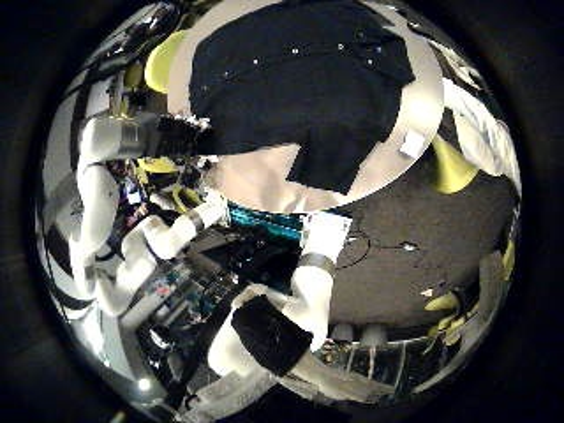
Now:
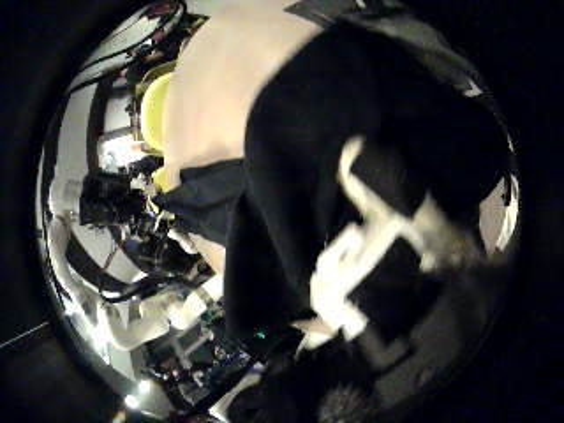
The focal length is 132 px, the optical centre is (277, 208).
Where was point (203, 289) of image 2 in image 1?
[194, 212]
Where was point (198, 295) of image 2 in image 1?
[187, 216]
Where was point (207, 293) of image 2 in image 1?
[199, 216]
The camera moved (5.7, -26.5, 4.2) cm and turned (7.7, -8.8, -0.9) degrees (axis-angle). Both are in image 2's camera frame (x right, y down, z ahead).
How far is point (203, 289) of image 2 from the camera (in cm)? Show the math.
In image 1: (194, 212)
Lens distortion: too large to triangulate
Depth by eye ≈ 44.8 cm
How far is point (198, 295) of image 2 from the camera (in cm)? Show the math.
In image 1: (187, 216)
Lens distortion: too large to triangulate
Depth by eye ≈ 41.9 cm
